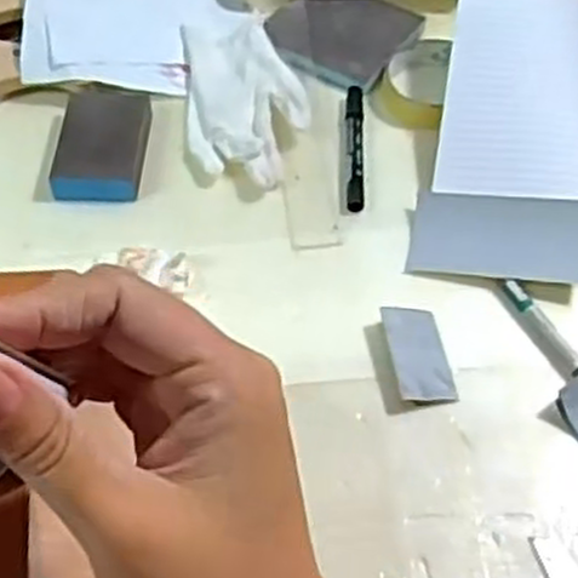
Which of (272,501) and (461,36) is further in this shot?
(461,36)

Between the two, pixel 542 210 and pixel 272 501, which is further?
pixel 542 210

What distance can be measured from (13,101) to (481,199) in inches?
15.80

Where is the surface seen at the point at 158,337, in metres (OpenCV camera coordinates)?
(-0.030, 0.011, 0.216)

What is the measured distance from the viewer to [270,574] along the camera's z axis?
20.9 cm

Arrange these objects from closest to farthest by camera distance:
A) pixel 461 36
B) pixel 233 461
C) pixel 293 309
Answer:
1. pixel 233 461
2. pixel 293 309
3. pixel 461 36

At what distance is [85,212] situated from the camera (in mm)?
753

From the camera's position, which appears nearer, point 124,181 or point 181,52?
point 124,181

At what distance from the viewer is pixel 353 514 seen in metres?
0.609

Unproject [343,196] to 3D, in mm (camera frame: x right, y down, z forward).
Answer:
(41, -71, 761)

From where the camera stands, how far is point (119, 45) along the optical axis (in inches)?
32.69

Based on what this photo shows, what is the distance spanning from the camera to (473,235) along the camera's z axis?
73.6 centimetres

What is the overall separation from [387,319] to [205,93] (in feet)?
0.904

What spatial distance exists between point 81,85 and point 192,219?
0.542 ft

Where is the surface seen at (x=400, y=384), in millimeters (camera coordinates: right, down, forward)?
(75, 66, 656)

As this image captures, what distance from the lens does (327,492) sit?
0.616 meters

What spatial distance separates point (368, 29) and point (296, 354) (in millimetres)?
335

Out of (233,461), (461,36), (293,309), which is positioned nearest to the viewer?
(233,461)

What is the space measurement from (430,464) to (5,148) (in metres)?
0.436

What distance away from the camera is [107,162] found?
768 mm

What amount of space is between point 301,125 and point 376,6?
167 mm

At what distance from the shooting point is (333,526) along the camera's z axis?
0.602 metres

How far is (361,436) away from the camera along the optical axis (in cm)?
64.4
